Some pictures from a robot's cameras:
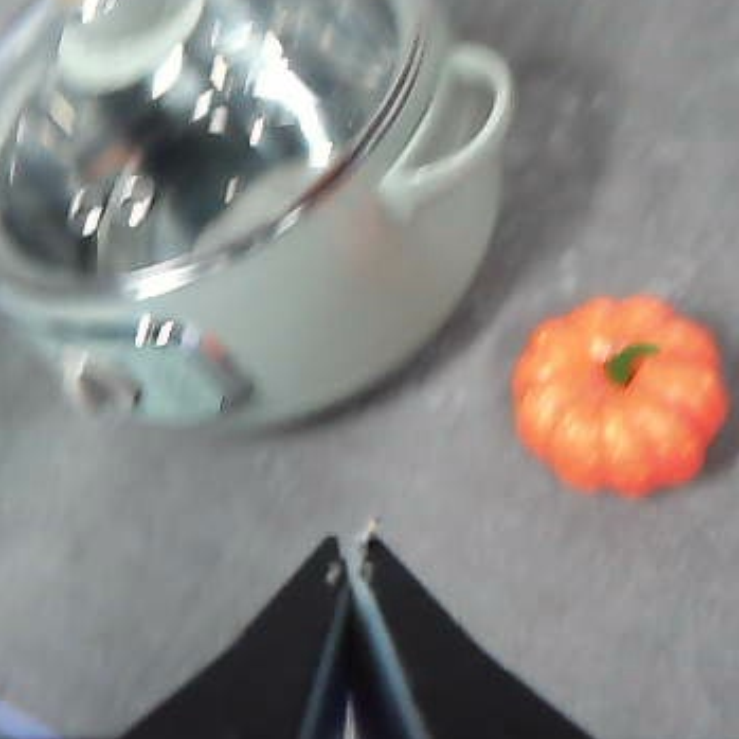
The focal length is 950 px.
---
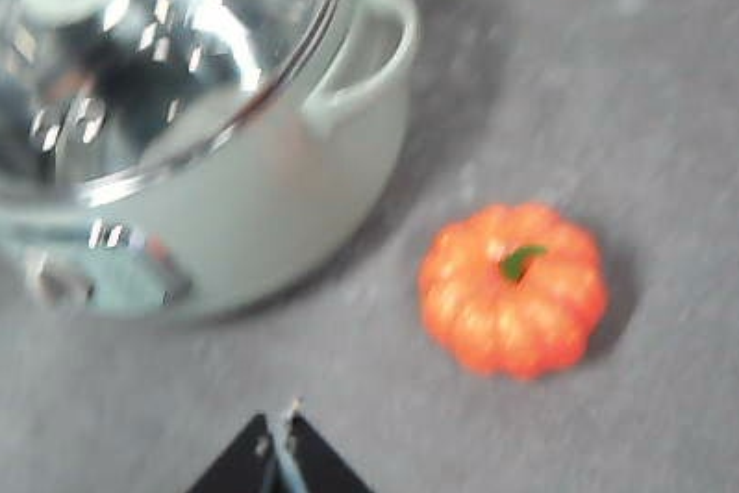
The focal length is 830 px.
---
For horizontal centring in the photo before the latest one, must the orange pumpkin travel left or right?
Left.

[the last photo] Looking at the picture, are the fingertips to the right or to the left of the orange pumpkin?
Left.

